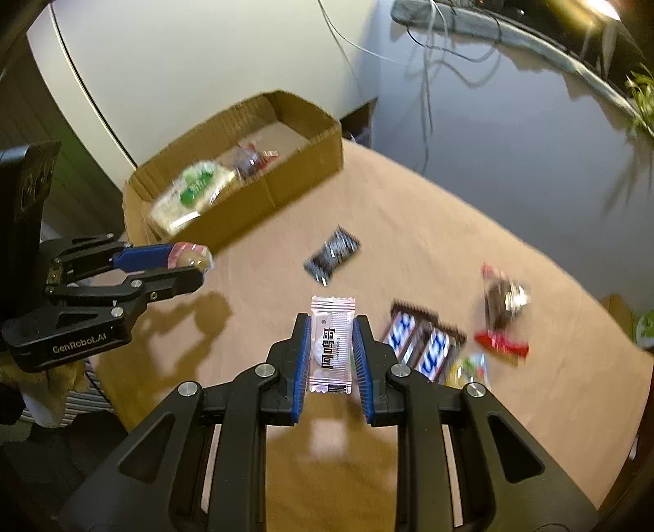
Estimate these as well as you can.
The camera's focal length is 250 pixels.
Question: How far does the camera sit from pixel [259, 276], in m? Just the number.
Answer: 0.236

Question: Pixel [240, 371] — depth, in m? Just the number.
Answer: 0.193

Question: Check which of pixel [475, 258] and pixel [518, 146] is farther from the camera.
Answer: pixel [518, 146]

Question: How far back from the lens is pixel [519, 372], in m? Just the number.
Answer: 0.164

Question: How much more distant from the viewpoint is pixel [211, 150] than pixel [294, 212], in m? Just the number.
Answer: 0.050

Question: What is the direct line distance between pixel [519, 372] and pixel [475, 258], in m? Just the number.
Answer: 0.123

